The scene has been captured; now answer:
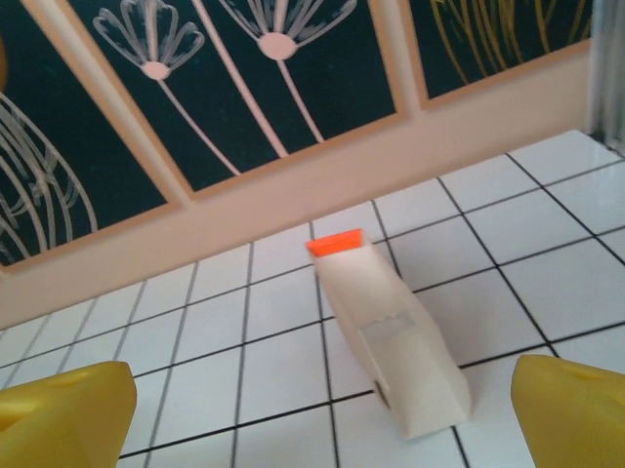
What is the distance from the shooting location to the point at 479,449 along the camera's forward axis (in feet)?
0.951

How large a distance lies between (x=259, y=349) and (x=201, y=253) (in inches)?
9.56

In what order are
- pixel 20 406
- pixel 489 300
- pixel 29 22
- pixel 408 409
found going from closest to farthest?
1. pixel 20 406
2. pixel 408 409
3. pixel 489 300
4. pixel 29 22

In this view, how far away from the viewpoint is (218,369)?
1.461 ft

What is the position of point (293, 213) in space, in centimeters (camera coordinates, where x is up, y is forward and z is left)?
(3.9, 59.4, 2.9)

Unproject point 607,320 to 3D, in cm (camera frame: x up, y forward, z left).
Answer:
(-7.0, 32.6, -25.3)

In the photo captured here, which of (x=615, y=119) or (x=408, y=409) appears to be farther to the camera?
(x=615, y=119)

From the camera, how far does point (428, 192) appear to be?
546 mm

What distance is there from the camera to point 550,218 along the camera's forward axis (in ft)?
1.412

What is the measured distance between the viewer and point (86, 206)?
22.21 inches

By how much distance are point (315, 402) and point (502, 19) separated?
484mm

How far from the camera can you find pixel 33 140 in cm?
50.1

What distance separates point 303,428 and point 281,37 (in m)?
0.424

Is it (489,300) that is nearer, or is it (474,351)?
(474,351)

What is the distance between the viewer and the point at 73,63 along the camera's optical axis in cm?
45.1

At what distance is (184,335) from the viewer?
508 millimetres

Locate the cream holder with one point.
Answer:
[391,336]

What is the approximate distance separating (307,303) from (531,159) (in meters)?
0.359
